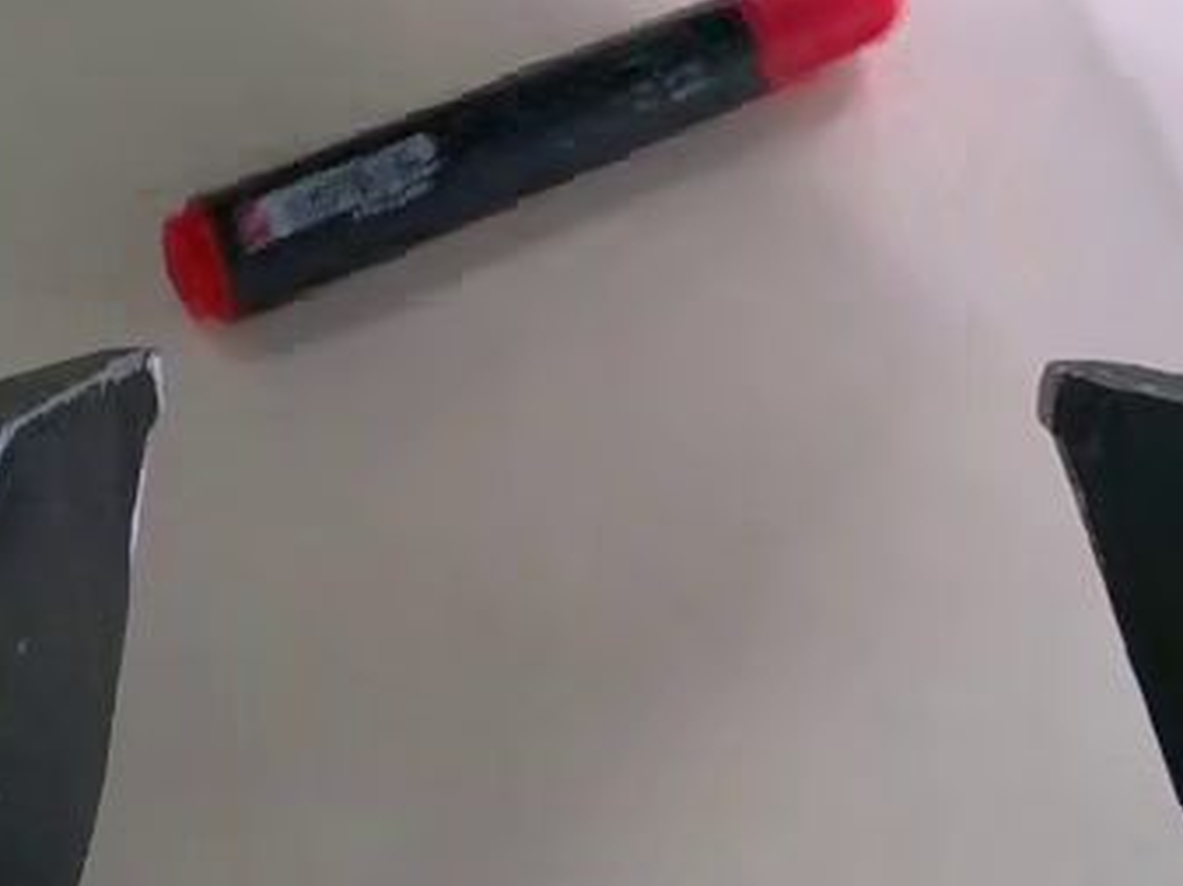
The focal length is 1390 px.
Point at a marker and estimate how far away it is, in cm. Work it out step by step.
Pixel: (288, 229)
Edge pixels: (512, 74), (556, 185)
Apparent size = sqrt((556 - 512)^2 + (185 - 74)^2) = 119 px
Actual size: about 1.6 cm
Distance = focal length * actual size / apparent size = 1390 * 1.6 / 119 = 18.7 cm
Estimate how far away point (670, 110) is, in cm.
19.2
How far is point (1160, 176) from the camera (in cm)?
19.3
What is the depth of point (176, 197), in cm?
17.8
